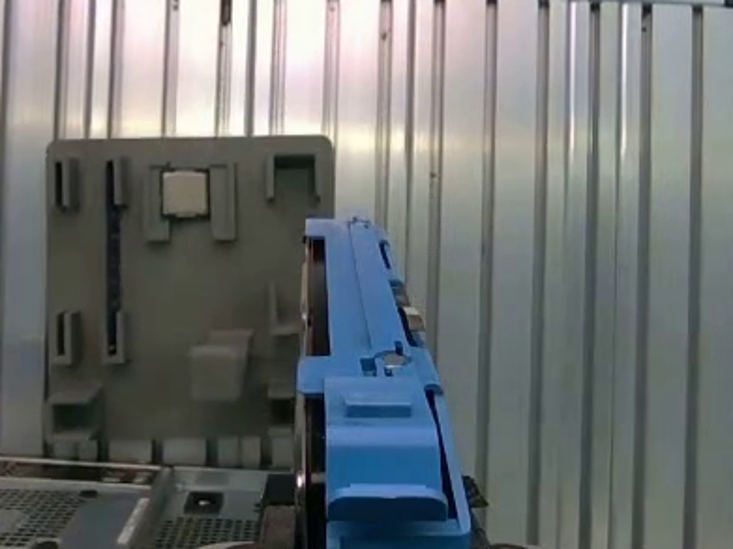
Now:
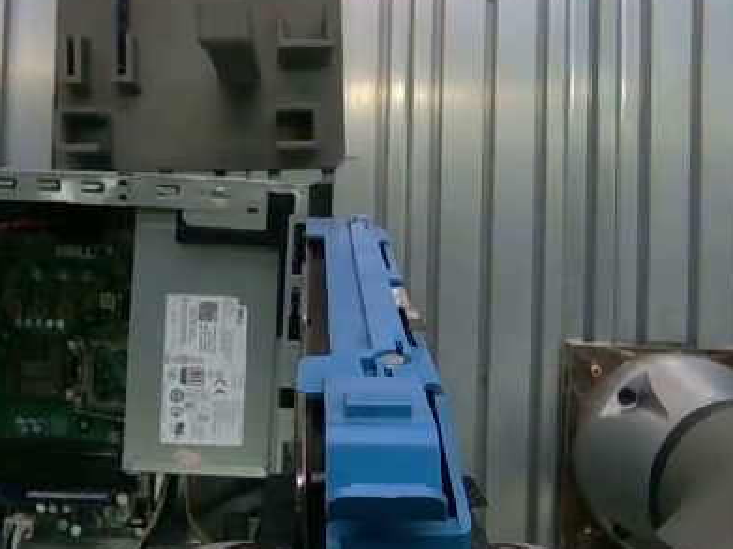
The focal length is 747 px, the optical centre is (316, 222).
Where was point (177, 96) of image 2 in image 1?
[169, 368]
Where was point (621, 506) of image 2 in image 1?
out of view
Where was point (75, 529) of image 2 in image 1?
out of view
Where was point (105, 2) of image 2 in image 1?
[96, 274]
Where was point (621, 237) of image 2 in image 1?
[617, 499]
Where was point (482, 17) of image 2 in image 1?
[478, 279]
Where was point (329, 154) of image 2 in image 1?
hidden
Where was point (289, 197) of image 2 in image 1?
out of view
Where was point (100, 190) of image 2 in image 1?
out of view
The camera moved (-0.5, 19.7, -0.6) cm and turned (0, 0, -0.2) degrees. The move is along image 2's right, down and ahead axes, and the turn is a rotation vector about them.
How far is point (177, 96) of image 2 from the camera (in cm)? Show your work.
In image 1: (169, 368)
Lens distortion: small
Without the rotation = (169, 368) rotated by (0, 0, 0.2) degrees = (168, 367)
Shift in y = 367 - 96 = 271 px
Pixels from centre = 367 - 222 = 145 px
Depth = (focal length · move down - pixels from centre · move ahead) / shift = (747 · 19.7 - 145 · (-0.6)) / 271 = (14715.9 - (-87)) / 271 = 14802.9 / 271 = 54.6 cm
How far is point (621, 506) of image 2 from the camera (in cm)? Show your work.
In image 1: out of view, so can't triangulate
Depth by eye ≈ 48.8 cm
